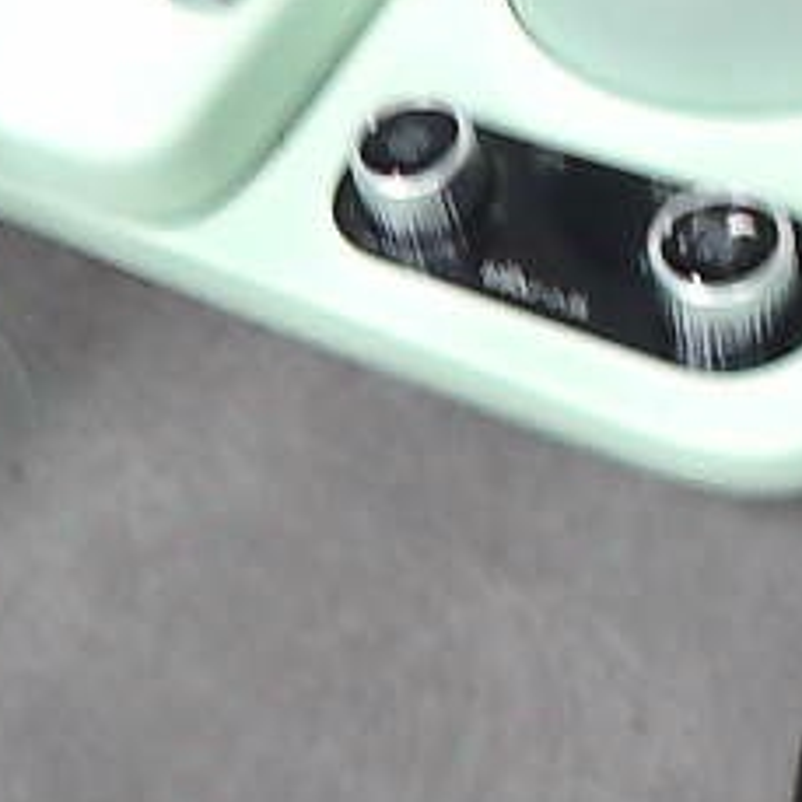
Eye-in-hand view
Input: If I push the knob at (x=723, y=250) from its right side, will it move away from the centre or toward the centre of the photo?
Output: toward the centre
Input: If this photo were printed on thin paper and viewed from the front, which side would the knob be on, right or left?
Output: right
